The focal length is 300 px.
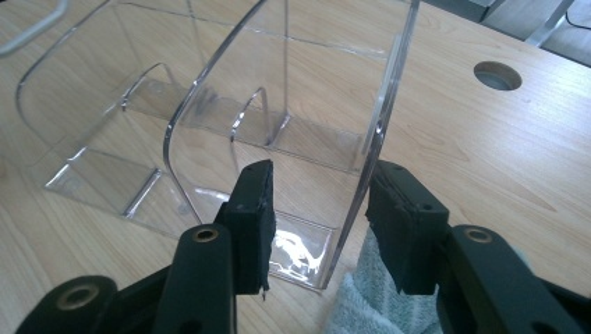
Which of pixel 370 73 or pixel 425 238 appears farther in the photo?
pixel 370 73

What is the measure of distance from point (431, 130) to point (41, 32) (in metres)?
0.464

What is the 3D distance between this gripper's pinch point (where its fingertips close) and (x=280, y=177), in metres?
0.143

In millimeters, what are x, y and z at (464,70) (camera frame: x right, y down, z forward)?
(188, -107, 334)

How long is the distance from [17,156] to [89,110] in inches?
2.74

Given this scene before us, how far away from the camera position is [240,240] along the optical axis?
0.073 metres

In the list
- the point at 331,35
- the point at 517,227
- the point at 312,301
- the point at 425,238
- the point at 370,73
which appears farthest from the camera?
the point at 331,35

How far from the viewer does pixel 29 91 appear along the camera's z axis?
303mm

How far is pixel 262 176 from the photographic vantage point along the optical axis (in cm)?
9.0

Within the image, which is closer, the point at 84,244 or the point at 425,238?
the point at 425,238

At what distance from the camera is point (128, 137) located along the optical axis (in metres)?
0.277

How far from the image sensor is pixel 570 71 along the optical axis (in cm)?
33.5

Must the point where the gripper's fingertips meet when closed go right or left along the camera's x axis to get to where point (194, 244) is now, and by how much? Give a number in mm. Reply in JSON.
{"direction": "left", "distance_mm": 30}

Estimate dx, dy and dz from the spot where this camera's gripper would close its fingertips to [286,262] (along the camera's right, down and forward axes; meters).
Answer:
(-0.015, 0.061, 0.102)

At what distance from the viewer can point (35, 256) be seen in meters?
0.214

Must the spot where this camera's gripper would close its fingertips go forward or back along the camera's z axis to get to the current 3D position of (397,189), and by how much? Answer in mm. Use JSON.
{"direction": "back", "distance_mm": 31}

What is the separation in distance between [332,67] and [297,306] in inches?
9.61

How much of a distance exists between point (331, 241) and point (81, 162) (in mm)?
223

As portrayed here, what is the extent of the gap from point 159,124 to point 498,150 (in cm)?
31.3

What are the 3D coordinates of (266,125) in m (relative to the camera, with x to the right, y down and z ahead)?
(-0.026, -0.037, 0.278)

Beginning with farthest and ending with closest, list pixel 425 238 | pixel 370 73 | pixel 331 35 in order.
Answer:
1. pixel 331 35
2. pixel 370 73
3. pixel 425 238

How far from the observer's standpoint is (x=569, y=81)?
0.325 metres

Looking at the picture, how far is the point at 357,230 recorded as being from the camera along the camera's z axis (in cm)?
22.8

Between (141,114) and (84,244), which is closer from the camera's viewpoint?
(84,244)

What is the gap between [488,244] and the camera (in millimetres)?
63

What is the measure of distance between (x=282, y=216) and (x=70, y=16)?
1.297 feet

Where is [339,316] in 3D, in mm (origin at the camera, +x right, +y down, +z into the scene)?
(23, 77, 154)
